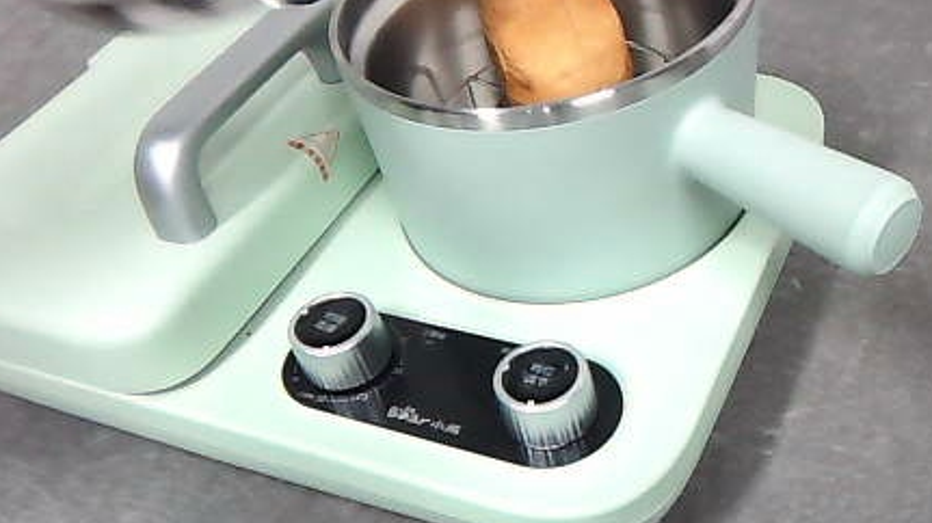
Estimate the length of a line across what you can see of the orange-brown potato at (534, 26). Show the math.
Real span ≈ 4.9 cm
Opposite edges: (488, 42), (613, 1)
Span in pixels = √((613 − 488)² + (42 − 1)²) = 132 px
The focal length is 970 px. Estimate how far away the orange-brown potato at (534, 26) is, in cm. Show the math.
Depth = focal length × real span ÷ span in pixels = 970 × 4.9 ÷ 132 = 36.0 cm
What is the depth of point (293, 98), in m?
0.413
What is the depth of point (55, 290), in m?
0.367
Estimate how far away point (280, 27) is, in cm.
39.5
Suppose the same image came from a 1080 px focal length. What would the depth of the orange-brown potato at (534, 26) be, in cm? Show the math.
Depth = focal length × real span ÷ span in pixels = 1080 × 4.9 ÷ 132 = 40.1 cm
